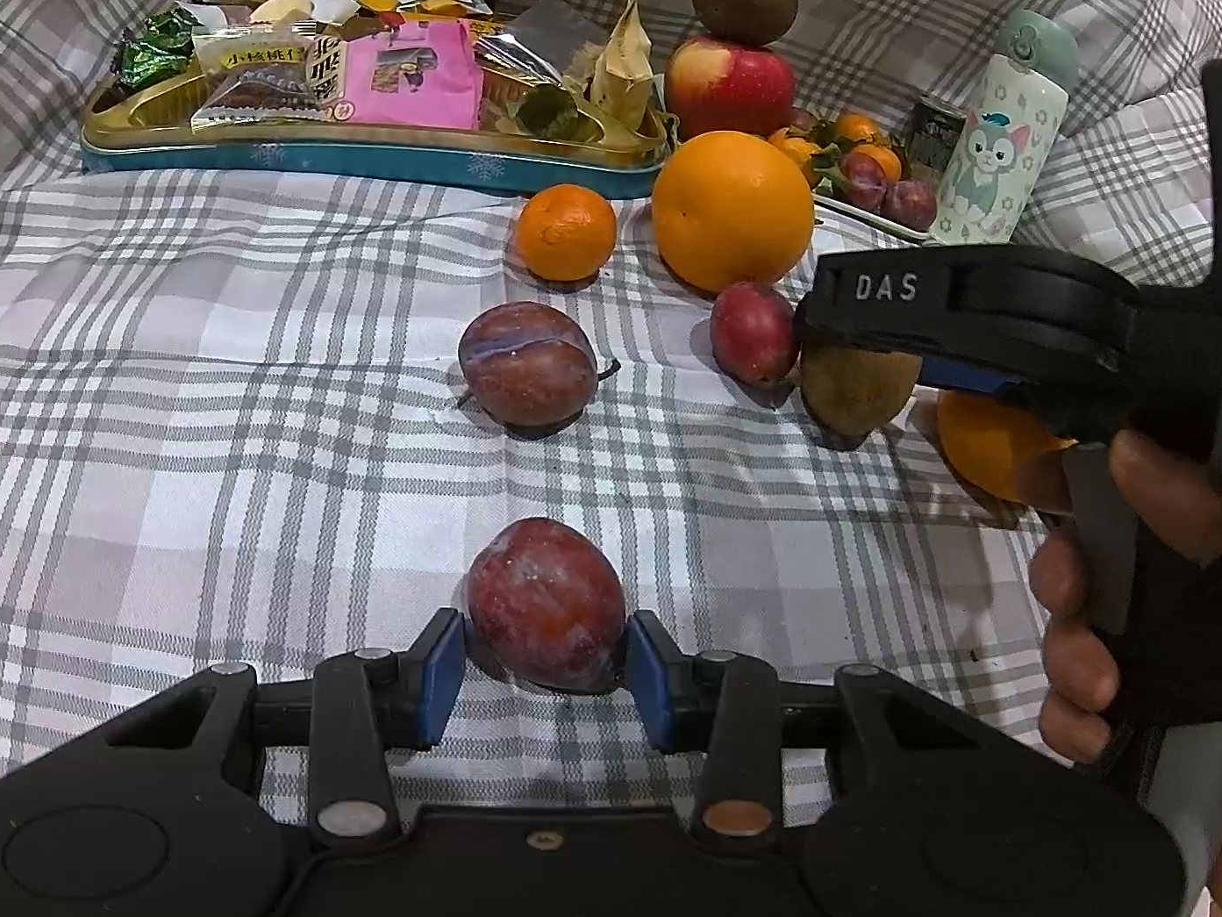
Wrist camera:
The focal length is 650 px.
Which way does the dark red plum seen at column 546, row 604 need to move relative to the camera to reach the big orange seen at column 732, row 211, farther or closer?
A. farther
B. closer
A. farther

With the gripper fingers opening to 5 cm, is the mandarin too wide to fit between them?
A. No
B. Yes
A. No

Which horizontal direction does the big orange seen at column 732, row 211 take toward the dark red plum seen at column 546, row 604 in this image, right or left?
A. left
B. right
A. left

